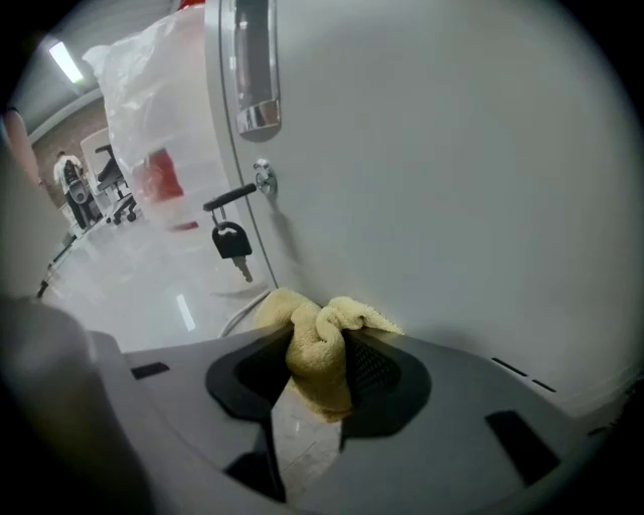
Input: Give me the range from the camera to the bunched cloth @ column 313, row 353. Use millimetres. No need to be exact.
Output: 77
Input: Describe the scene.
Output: A gripper holds a bunched yellow cloth in front of a pale cabinet door with a handle and a key in its lock. A translucent plastic bag hangs to the left of the door. In the background are a person, an office chair and a shiny floor.
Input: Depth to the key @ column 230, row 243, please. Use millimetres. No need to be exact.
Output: 83
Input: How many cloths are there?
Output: There is one cloth.
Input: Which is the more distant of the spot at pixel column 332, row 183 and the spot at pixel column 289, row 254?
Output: spot at pixel column 289, row 254
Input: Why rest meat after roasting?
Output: Resting helps the meat keep its juices when it is sliced.
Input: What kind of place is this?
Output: An indoor room, like an office or lab
